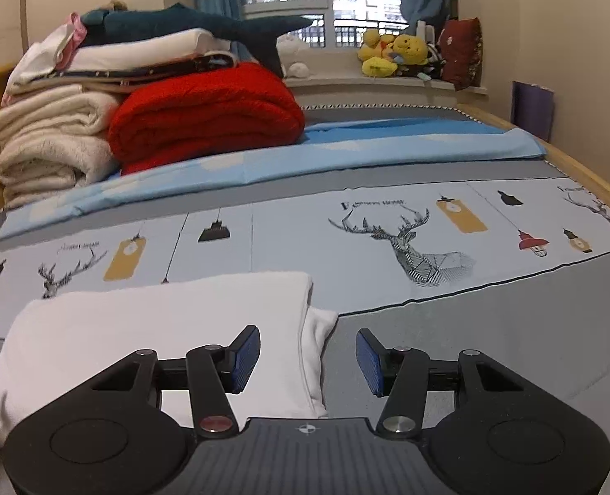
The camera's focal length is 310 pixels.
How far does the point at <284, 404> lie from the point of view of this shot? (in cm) 26.7 cm.
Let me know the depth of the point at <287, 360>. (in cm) 31.0 cm.
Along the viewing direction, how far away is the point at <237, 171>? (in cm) 70.8 cm.
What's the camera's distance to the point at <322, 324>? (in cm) 34.9 cm.
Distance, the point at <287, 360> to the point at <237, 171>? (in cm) 51.7 cm.
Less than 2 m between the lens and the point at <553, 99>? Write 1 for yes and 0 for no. 1
